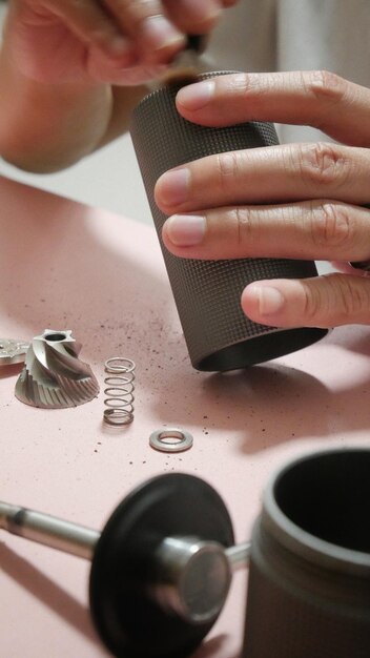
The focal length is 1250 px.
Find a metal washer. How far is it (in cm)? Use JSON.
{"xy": [171, 434], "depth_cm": 41.2}
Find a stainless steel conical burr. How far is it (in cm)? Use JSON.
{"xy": [56, 373], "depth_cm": 43.0}
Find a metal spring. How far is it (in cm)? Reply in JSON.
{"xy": [119, 391], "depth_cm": 44.2}
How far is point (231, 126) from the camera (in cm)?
43.4
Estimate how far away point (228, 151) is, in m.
0.431
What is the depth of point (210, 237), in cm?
41.9
